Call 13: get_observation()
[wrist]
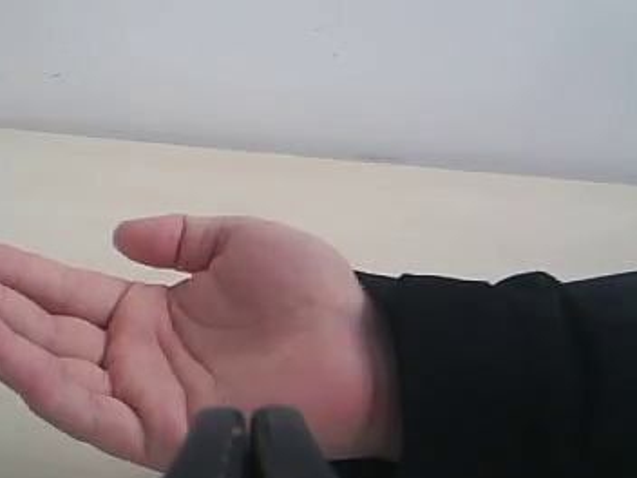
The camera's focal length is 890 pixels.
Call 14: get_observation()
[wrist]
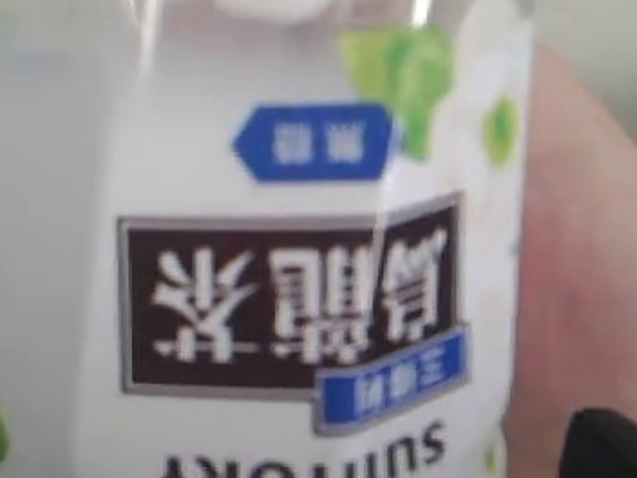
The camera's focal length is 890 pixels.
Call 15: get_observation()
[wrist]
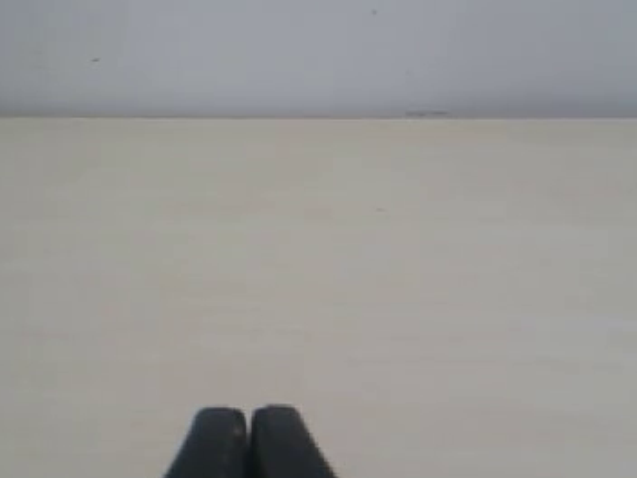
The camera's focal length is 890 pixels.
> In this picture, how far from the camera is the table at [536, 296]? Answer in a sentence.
It's 49.3 centimeters away.
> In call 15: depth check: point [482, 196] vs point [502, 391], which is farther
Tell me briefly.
Point [482, 196].
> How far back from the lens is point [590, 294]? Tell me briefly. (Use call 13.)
Somewhere near 29.5 centimeters.
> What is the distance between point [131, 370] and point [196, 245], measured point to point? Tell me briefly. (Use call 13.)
Best guess: 4.9 centimeters.
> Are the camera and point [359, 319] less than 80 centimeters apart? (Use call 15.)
Yes
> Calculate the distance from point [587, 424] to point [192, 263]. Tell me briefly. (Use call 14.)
About 6.2 centimeters apart.
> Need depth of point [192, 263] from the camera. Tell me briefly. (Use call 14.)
Roughly 7.8 centimeters from the viewpoint.
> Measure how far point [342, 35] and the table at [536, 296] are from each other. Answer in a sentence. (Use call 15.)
It comes to 25.9 centimeters.
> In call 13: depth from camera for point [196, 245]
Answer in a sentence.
Its depth is about 29.3 centimeters.
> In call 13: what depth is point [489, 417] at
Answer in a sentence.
The depth is 27.0 centimeters.
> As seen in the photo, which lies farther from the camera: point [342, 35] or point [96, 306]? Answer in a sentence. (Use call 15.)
That's point [342, 35].
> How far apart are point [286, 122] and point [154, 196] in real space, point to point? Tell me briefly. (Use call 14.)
About 1.3 centimeters apart.
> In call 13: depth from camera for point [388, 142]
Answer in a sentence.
It's 70.1 centimeters away.
